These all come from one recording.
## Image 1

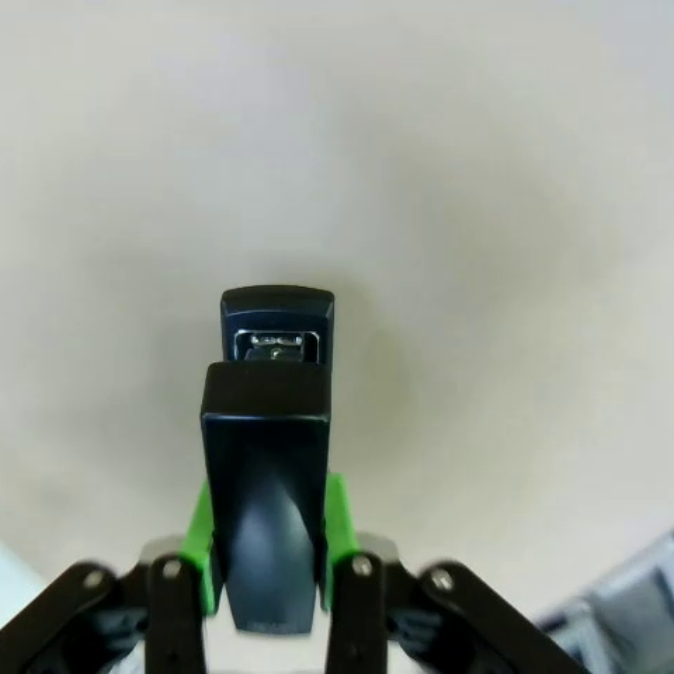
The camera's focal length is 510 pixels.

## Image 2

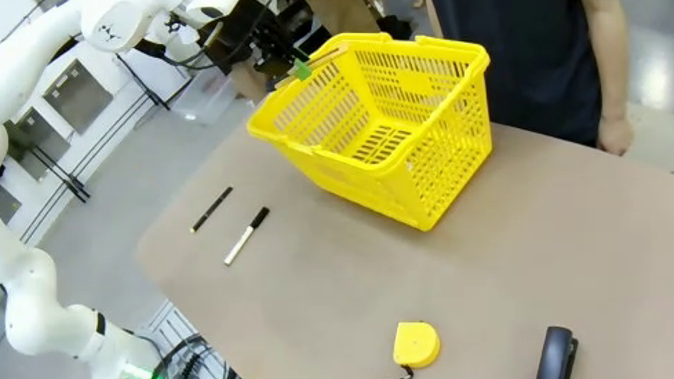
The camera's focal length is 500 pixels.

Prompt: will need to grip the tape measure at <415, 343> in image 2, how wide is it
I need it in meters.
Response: 0.062

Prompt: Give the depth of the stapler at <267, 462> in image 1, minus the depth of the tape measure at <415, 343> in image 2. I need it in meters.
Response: -0.536

